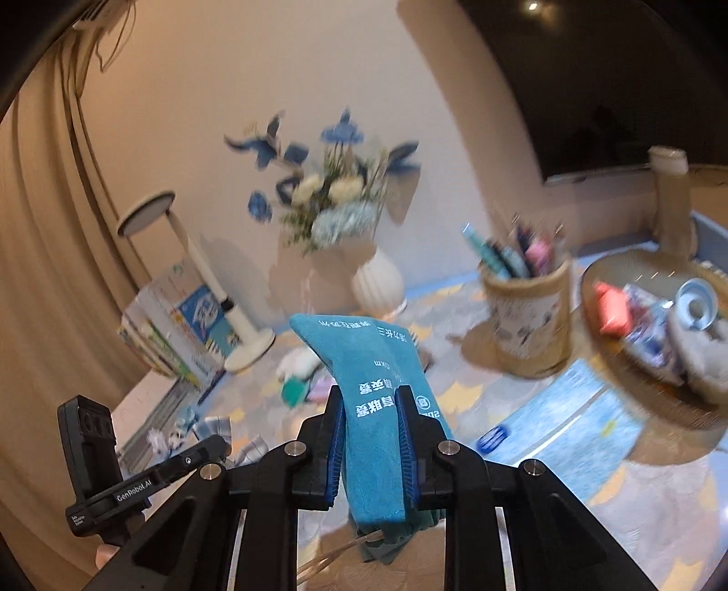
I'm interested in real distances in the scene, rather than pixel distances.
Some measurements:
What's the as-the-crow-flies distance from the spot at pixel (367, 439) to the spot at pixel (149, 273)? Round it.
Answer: around 97 centimeters
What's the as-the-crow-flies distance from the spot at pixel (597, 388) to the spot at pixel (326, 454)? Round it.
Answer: around 22 centimeters
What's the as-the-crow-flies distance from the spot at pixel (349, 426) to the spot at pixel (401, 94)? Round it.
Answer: around 50 centimeters
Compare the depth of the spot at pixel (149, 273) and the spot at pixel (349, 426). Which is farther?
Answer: the spot at pixel (149, 273)
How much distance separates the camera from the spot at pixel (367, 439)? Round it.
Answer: around 11 centimeters
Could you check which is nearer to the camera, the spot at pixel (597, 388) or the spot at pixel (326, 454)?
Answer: the spot at pixel (326, 454)
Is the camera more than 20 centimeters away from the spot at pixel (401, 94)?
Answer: yes
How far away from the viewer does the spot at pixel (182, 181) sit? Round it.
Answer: around 52 centimeters
